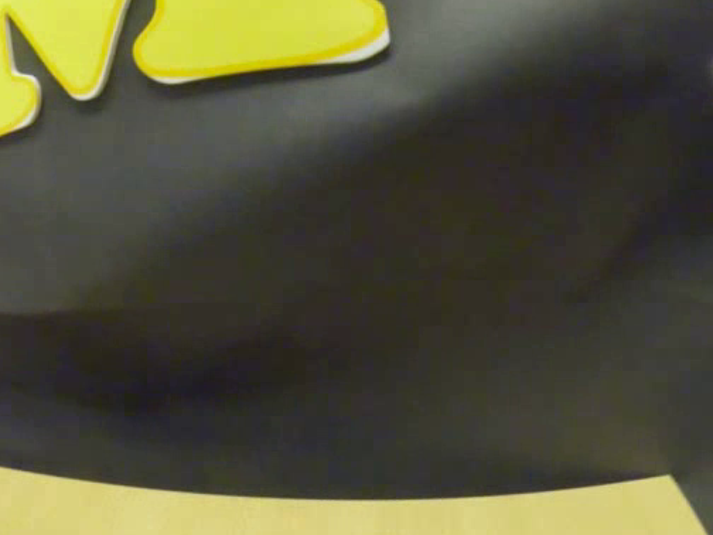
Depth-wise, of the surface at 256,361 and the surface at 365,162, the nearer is the surface at 365,162.
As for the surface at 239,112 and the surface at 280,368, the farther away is the surface at 280,368.
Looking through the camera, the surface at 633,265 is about two hundred sixty-eight millimetres away.
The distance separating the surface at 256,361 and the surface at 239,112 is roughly one hundred ninety-three millimetres.
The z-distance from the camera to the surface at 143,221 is two hundred seventy-two millimetres.
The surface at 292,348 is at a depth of three hundred seven millimetres.
